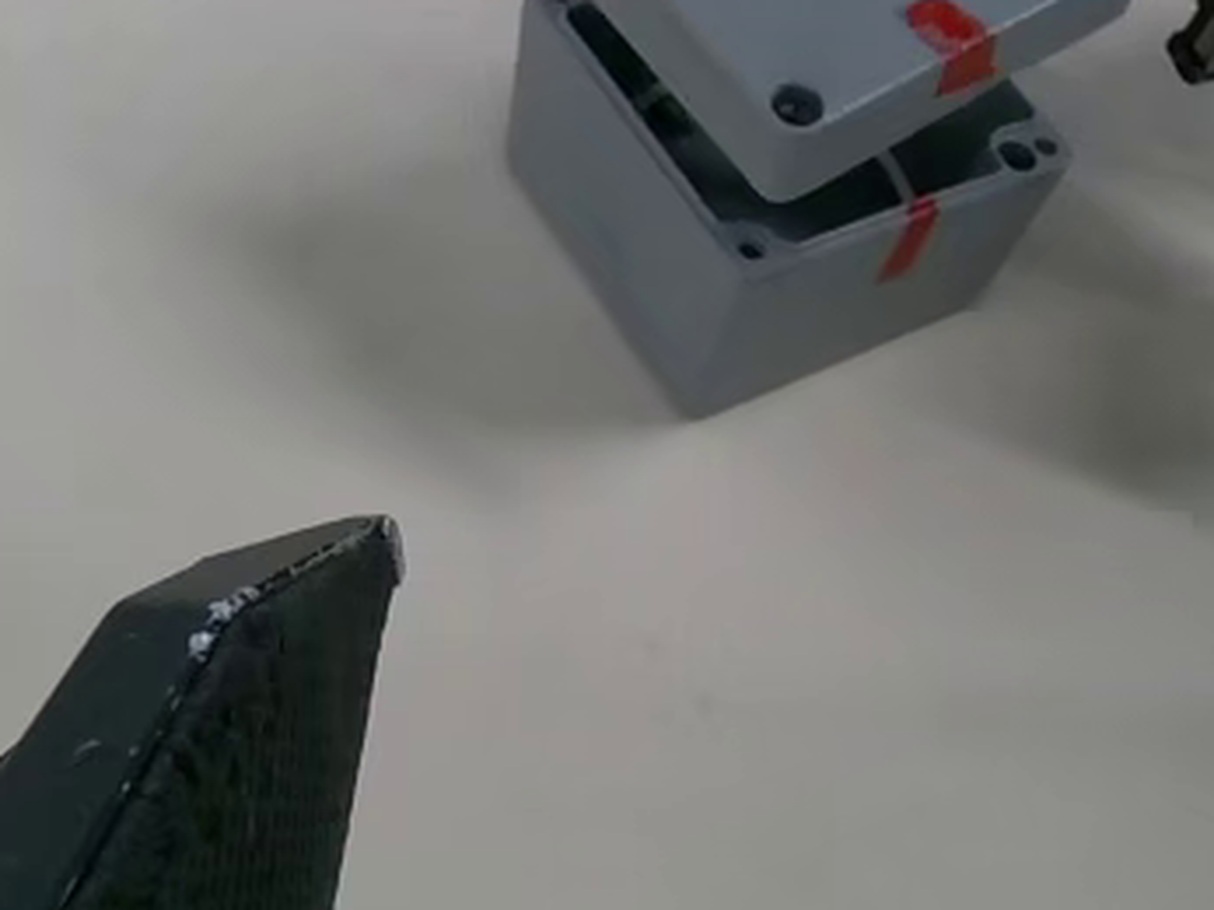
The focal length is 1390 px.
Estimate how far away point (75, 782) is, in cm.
6.3
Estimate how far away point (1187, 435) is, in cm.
26.2
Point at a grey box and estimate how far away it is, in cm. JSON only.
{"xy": [739, 292], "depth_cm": 21.5}
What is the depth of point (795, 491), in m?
0.233
